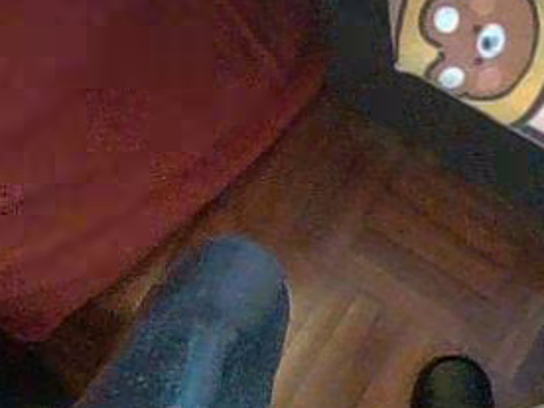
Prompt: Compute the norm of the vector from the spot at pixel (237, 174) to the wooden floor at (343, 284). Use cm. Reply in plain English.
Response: Straight-line distance, the spot at pixel (237, 174) to the wooden floor at (343, 284): 13.2 cm.

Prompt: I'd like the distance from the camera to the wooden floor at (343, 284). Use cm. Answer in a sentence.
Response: Along the camera's viewing axis, the wooden floor at (343, 284) is 67.0 cm out.

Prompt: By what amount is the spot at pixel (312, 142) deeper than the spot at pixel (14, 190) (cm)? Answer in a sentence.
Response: Seen from the camera, the spot at pixel (312, 142) lies further off than the spot at pixel (14, 190) by about 23.0 cm.

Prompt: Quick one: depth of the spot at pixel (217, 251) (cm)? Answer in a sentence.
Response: Looking through the camera, the spot at pixel (217, 251) is about 9.8 cm away.

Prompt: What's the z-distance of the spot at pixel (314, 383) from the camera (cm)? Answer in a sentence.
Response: The z-distance from the camera to the spot at pixel (314, 383) is 66.0 cm.

